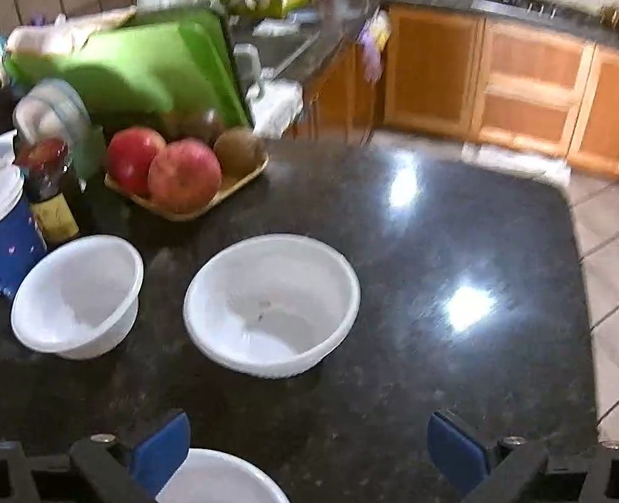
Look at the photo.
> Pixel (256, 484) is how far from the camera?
23.0 centimetres
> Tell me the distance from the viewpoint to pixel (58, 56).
56.6 centimetres
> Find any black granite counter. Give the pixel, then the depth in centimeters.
(453, 223), 46.9 centimetres
